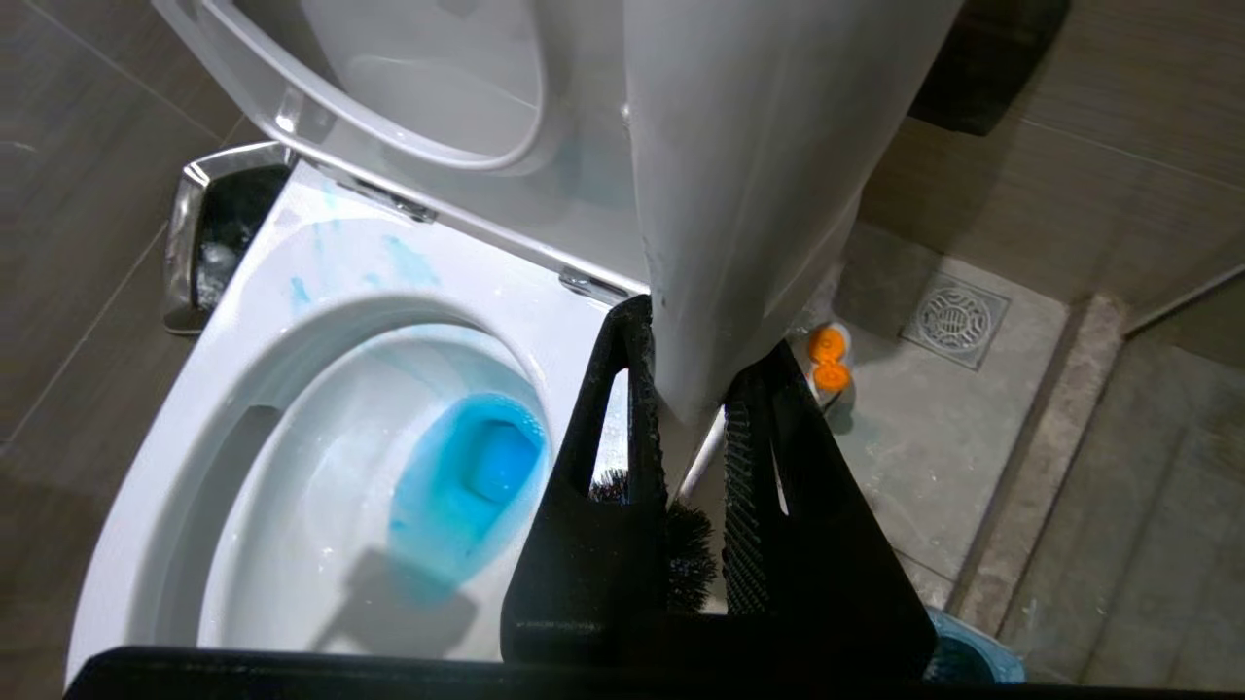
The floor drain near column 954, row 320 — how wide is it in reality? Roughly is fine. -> about 10 centimeters
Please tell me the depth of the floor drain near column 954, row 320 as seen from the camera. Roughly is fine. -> about 78 centimeters
